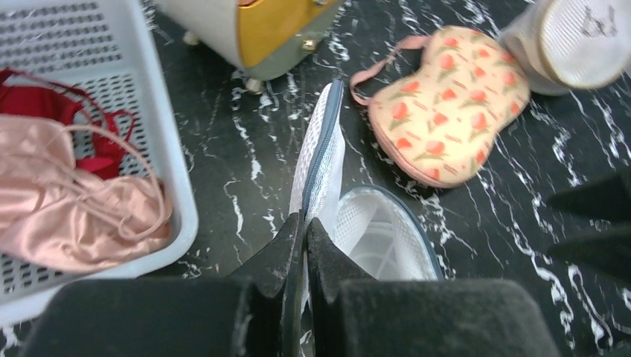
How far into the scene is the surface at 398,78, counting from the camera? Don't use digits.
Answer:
Five hundred eighteen millimetres.
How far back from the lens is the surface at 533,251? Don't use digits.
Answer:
Four hundred thirty-six millimetres.
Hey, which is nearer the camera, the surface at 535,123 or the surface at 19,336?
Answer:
The surface at 19,336.
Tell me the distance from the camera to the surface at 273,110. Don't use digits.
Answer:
Four hundred sixty-four millimetres.
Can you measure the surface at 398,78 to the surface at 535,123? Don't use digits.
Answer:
Two hundred thirty-eight millimetres.
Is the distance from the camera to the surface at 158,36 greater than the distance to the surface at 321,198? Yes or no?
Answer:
Yes.
